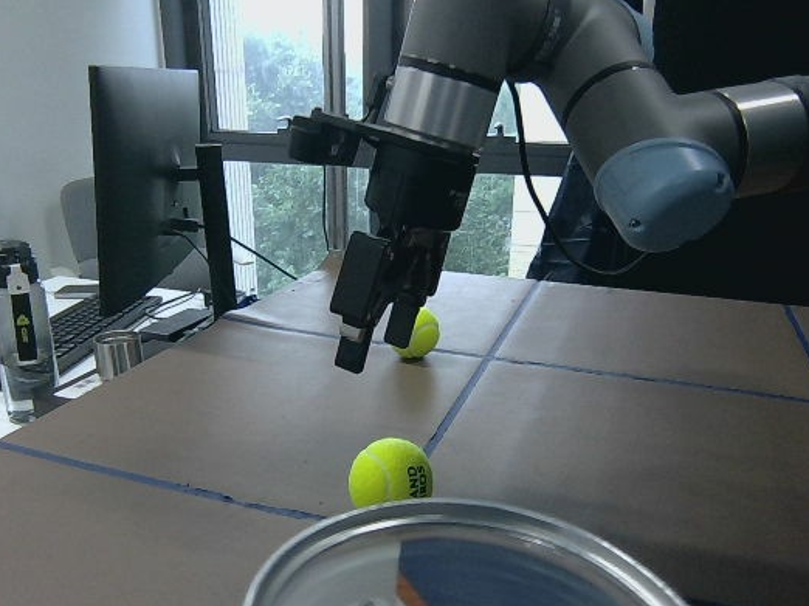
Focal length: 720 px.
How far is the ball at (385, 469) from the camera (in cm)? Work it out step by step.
Actual span: about 6.2 cm
Edges: (349, 475), (428, 464)
Span in the image = sqrt((428 - 349)^2 + (475 - 464)^2) = 80 px
Distance from the camera = focal length * actual span / span in the image = 720 * 6.2 / 80 = 55.8 cm
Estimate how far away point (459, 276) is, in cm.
130.5
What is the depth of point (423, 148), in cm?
44.7
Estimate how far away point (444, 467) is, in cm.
66.7
